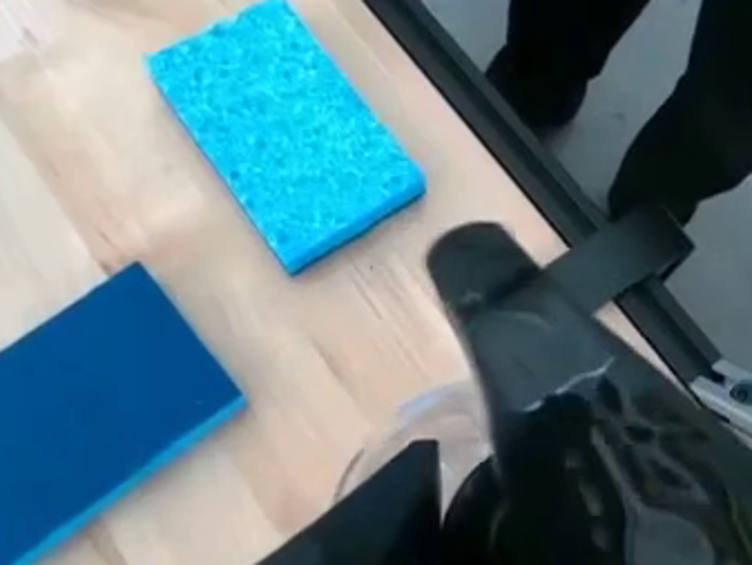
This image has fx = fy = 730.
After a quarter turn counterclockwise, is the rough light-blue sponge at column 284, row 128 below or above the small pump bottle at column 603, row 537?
below
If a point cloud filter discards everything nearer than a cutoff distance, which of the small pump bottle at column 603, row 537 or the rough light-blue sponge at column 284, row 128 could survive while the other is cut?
the rough light-blue sponge
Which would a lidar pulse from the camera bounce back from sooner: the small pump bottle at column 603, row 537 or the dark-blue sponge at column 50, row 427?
the small pump bottle
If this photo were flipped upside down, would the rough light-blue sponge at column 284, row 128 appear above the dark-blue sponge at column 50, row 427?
no
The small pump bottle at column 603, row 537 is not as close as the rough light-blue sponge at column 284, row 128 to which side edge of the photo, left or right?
left
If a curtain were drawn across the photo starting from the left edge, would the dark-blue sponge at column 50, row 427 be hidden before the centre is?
yes
